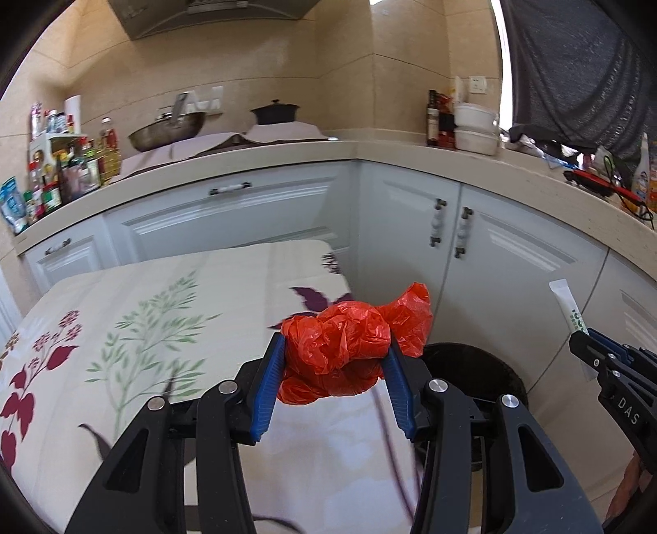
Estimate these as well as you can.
**Give me the direct distance from the beige counter at (451,164) to the floral cloth at (143,328). I need it in centimetres.**
61.5

**At what distance from the camera does the floral cloth at (143,328) appear? I need it in centimetres.**
26.3

**Checking: how far is the crumpled red plastic bag at (352,345) from my camera right now? I need it in centimetres.**
9.9

**Tell me: the black trash bin at (472,369) or pixel (380,281), which is nearer the camera?**
black trash bin at (472,369)

**Does the beige counter at (451,164) lie beyond 80 centimeters of the camera?**
No

**What's the depth to pixel (300,382)? I need it in centimetres.**
10.9

**Not the pixel distance, the real one: how far is the crumpled red plastic bag at (352,345) from the black trash bin at (472,369)? I need it in centimetres.**
48.7

